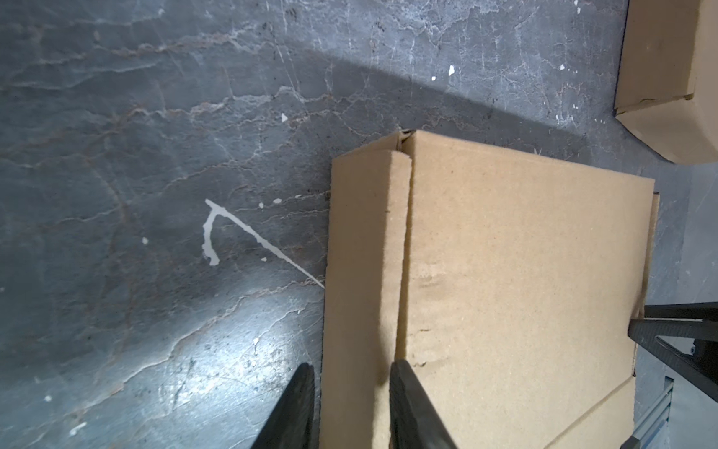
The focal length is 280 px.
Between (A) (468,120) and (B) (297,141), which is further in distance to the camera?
(A) (468,120)

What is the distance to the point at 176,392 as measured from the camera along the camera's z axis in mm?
113

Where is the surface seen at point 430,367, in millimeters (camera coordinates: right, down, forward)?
(28, 52, 113)

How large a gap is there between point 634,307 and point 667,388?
0.53 metres

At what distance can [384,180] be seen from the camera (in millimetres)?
97

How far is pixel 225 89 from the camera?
0.11 m

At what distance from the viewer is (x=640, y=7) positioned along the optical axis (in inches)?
11.22

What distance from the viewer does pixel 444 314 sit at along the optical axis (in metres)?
0.11

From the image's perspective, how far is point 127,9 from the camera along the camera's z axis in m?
0.09

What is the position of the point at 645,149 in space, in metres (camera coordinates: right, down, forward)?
(0.364, -0.089, 0.365)

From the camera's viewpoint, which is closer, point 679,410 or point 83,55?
point 83,55

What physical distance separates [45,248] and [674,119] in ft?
1.58

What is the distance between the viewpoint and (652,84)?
27.5 centimetres

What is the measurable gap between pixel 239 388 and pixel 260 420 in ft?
0.07

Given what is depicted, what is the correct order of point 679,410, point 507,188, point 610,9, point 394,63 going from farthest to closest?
point 679,410 → point 610,9 → point 394,63 → point 507,188

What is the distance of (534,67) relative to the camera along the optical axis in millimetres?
219

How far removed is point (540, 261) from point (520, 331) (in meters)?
0.04

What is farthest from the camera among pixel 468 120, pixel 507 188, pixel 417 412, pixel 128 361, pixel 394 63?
pixel 468 120

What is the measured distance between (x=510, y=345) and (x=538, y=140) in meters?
0.17

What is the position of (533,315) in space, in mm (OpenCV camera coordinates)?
(91, 44, 150)

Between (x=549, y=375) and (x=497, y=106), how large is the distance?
0.16 m

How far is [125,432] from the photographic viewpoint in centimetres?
10.6

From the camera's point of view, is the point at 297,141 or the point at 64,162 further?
the point at 297,141
